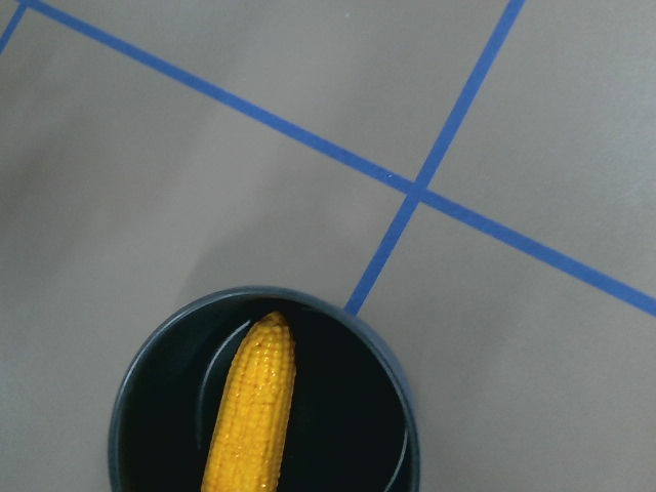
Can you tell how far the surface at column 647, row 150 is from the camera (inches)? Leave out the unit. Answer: 12.0
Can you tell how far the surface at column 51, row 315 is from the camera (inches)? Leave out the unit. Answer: 15.1
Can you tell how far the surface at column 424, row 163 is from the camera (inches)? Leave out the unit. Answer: 13.2
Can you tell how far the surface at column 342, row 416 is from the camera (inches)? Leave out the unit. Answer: 12.7
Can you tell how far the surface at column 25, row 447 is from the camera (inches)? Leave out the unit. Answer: 14.7
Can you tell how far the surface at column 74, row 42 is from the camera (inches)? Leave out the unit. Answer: 16.3
